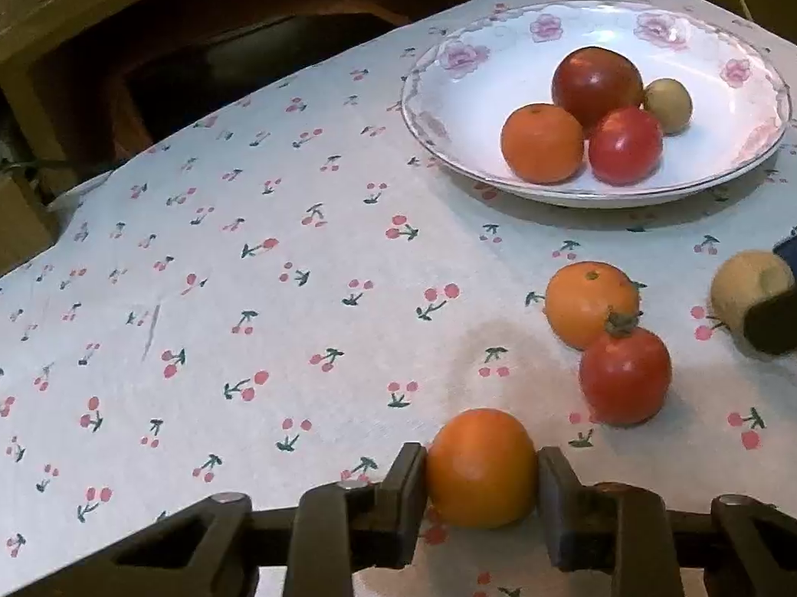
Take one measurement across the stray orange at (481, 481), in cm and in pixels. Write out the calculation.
Physical span ≈ 3.2 cm
Endpoints: (481, 409), (481, 527)
Span in pixels = 527 − 409 = 118 px
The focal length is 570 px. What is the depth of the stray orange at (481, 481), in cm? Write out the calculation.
Depth = focal length × physical span ÷ span in pixels = 570 × 3.2 ÷ 118 = 15.5 cm
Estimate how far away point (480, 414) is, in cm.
15.3
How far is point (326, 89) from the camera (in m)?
0.328
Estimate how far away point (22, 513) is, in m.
0.168
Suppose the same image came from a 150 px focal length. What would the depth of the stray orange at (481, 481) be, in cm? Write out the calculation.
Depth = focal length × physical span ÷ span in pixels = 150 × 3.2 ÷ 118 = 4.1 cm
